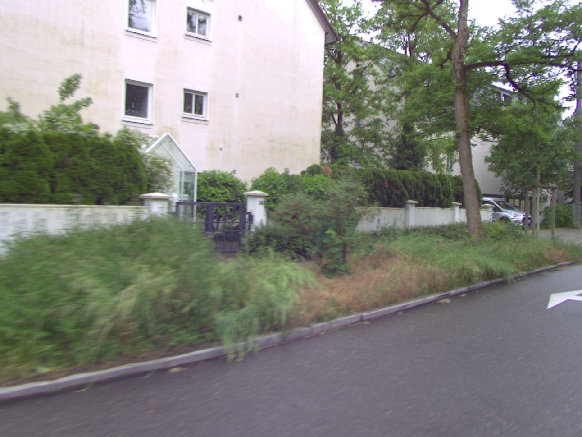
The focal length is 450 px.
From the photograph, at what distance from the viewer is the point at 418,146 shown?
22.7 m

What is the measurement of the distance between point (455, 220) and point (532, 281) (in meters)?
10.6

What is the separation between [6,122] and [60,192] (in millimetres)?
1522

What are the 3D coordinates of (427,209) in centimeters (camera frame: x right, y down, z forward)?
(522, -37, 1753)

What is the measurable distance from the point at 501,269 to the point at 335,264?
3.50 m

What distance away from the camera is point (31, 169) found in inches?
295

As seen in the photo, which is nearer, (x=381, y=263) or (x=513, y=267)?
(x=381, y=263)

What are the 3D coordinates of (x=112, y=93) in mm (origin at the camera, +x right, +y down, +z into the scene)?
(-5416, -3645, 13143)

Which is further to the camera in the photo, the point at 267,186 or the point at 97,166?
the point at 267,186

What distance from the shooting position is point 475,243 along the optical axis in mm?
10174

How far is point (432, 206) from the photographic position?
58.5 feet

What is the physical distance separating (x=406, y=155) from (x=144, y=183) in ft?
53.5

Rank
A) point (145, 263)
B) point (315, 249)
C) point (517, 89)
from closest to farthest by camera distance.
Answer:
1. point (145, 263)
2. point (315, 249)
3. point (517, 89)

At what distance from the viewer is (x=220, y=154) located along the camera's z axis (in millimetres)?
15562

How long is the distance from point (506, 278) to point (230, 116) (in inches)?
409

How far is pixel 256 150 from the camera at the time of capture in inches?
649

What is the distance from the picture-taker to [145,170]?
32.0ft

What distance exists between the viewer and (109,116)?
1314 centimetres

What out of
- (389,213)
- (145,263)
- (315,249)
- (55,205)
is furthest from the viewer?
(389,213)

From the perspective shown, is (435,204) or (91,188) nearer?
(91,188)

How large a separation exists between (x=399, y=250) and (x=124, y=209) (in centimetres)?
524

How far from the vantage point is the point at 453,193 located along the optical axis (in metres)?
18.9

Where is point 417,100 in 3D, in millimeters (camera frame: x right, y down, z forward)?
(3555, -3200, 12701)
